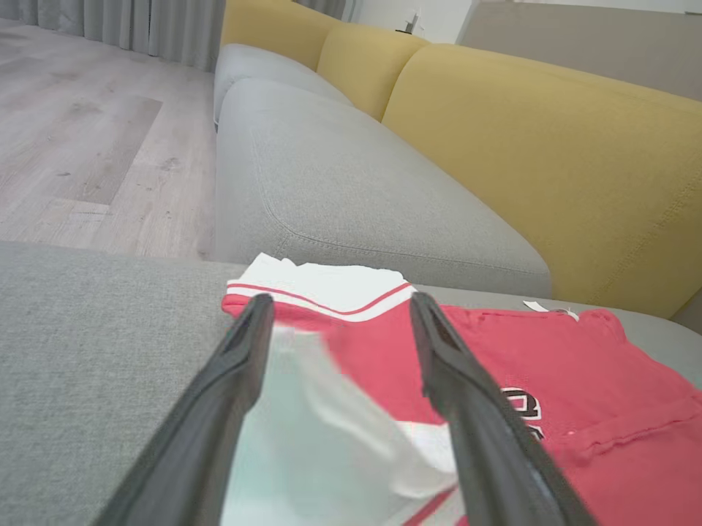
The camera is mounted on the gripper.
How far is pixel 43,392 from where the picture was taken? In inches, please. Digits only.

5.7

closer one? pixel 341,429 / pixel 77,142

pixel 341,429

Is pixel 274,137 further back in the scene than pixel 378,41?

No

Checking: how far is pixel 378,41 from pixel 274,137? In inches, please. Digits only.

46.9

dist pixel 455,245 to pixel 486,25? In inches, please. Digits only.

53.9

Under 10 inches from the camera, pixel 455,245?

No

